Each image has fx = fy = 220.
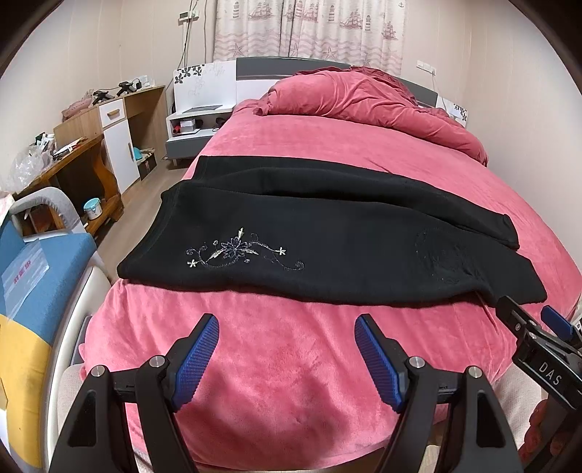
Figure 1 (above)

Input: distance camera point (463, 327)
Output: approximately 22.3 cm
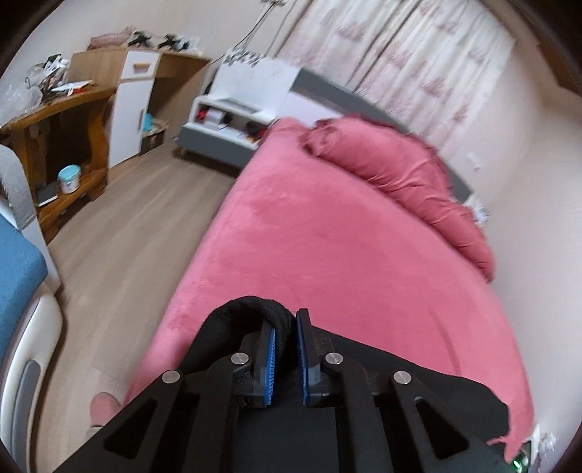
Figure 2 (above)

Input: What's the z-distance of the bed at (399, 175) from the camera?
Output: approximately 87.7 cm
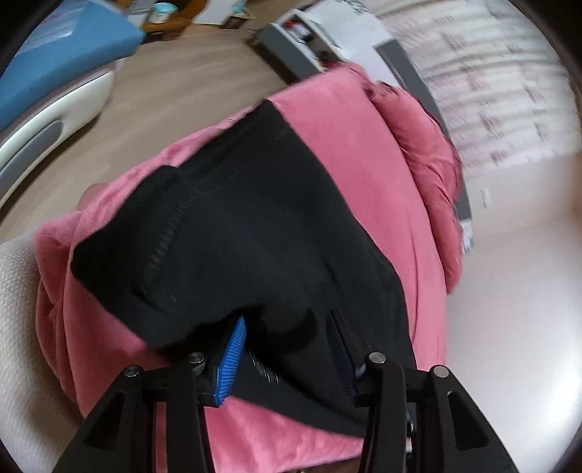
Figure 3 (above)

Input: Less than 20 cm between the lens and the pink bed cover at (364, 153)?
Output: no
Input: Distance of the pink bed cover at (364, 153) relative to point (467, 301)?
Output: approximately 216.4 cm
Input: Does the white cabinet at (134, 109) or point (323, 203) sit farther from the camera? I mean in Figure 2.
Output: the white cabinet at (134, 109)
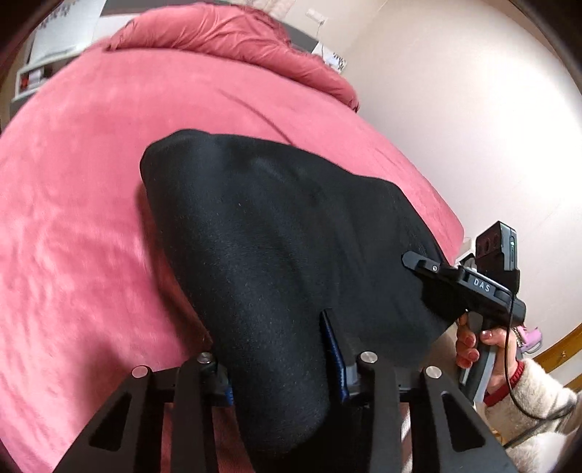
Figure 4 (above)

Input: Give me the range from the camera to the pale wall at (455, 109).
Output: approximately 113.3 cm
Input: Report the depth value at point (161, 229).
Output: approximately 11.6 cm
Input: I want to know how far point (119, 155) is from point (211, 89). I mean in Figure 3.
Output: approximately 54.6 cm
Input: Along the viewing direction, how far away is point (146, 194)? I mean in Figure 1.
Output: approximately 126.8 cm
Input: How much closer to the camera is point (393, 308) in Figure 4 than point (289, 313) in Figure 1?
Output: 6.0 cm
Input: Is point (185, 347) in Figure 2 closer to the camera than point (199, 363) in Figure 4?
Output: no
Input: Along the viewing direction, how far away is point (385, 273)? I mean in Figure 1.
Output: approximately 27.2 cm
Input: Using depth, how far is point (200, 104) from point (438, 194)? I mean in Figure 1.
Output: approximately 186.1 cm
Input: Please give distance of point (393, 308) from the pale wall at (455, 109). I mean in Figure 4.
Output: approximately 197.8 cm
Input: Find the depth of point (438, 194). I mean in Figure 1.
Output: approximately 35.7 cm
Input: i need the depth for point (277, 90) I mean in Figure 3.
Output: approximately 109.3 cm
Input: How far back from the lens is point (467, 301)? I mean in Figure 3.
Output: approximately 168.1 cm
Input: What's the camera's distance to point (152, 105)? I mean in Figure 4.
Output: approximately 25.4 cm
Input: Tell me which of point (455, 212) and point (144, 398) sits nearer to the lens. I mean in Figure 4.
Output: point (144, 398)
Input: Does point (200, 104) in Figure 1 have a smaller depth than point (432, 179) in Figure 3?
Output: no
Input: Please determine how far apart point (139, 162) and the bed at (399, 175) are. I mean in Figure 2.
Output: approximately 144.2 cm
